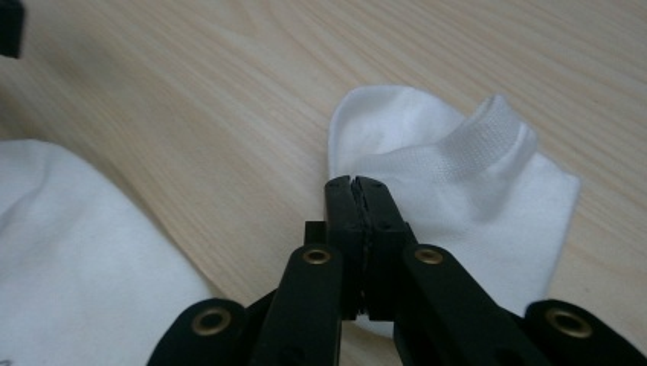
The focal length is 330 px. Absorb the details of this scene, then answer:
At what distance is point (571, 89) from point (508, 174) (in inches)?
3.73

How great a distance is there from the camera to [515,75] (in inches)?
6.73

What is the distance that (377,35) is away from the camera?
176mm

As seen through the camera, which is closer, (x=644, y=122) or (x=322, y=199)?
(x=322, y=199)

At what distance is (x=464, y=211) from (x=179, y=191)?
10.8 centimetres

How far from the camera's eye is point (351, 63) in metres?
0.17

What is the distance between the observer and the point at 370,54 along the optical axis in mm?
170

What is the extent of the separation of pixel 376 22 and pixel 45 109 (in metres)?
0.17

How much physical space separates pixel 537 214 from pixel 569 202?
0.02 meters

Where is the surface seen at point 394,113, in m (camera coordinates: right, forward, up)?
(0.028, 0.128, 0.027)

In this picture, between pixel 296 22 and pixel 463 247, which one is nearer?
pixel 463 247

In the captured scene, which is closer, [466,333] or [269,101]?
[466,333]

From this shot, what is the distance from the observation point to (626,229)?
13.9cm

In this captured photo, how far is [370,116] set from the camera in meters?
0.12

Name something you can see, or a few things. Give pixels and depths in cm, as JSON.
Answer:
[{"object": "smaller sock", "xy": [458, 176], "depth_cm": 11.1}]

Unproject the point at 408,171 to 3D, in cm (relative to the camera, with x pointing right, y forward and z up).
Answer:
(2.8, 11.0, 0.4)

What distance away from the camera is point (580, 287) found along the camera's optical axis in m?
0.13

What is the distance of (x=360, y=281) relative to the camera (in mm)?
76
